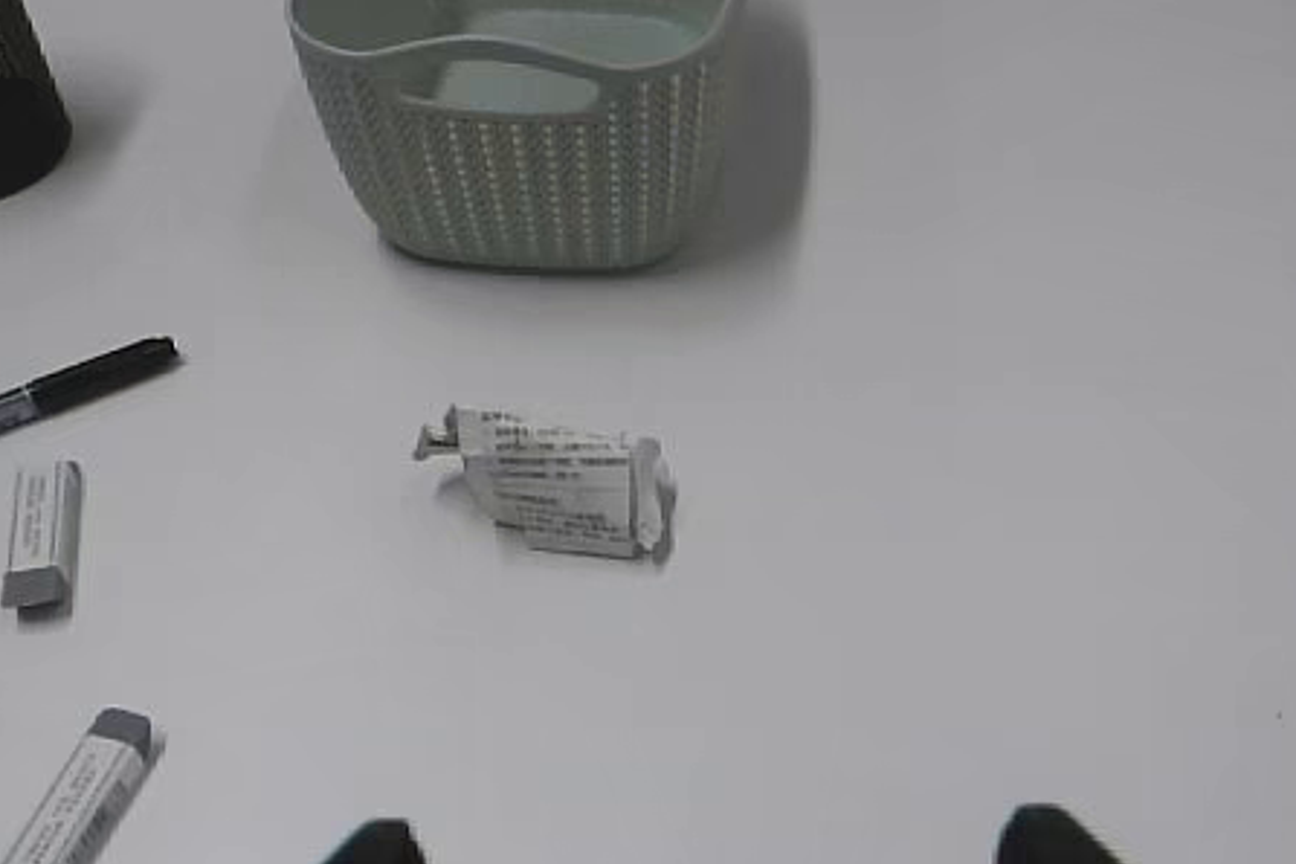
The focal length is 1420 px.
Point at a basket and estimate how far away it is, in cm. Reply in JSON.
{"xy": [517, 117], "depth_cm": 46.4}
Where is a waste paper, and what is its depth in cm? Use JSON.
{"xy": [555, 479], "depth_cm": 42.6}
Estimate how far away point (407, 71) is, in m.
0.46
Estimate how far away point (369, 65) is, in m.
0.46
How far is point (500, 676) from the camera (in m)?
0.42
